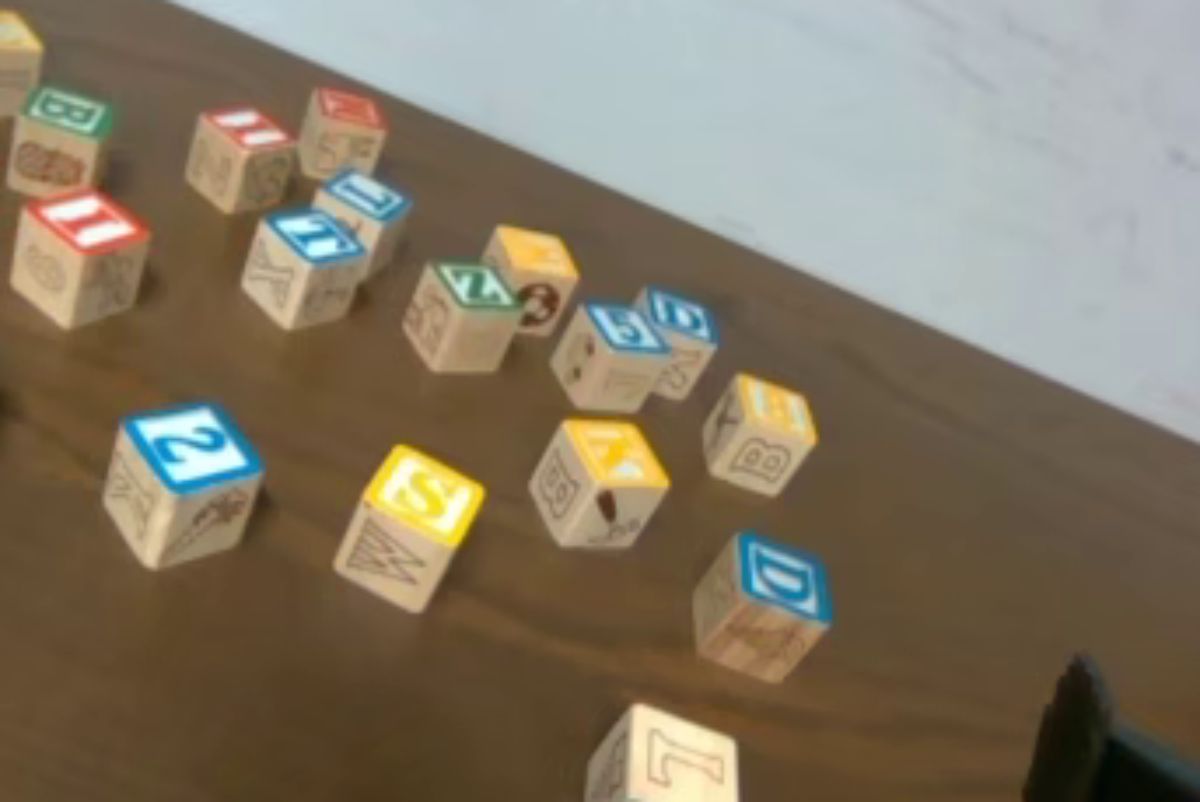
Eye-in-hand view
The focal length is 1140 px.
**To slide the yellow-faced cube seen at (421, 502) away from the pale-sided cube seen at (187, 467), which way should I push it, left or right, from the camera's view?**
right

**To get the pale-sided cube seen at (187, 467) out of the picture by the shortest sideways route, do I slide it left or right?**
left

